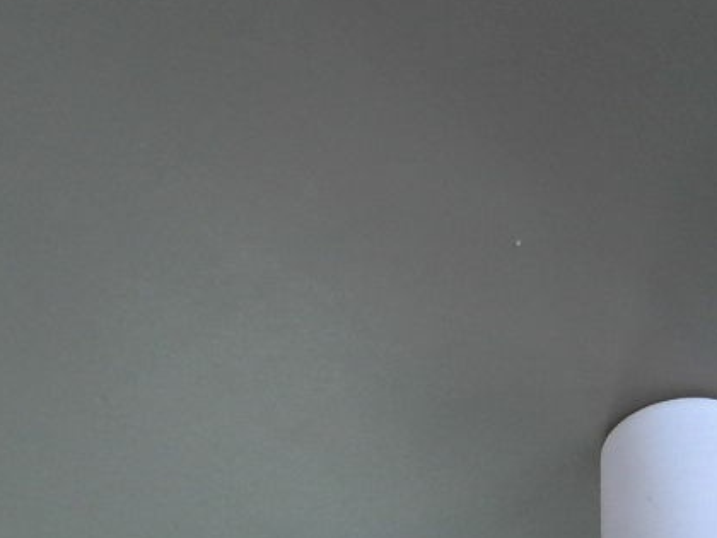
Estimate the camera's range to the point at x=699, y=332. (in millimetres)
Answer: About 255 mm.
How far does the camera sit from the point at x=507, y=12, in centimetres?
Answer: About 19.6 cm.
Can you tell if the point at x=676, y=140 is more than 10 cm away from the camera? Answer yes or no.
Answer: Yes.
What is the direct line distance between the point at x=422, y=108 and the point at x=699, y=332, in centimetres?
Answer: About 12.0 cm.
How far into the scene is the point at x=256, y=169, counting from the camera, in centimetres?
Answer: About 22.8 cm.
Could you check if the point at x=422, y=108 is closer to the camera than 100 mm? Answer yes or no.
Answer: No.
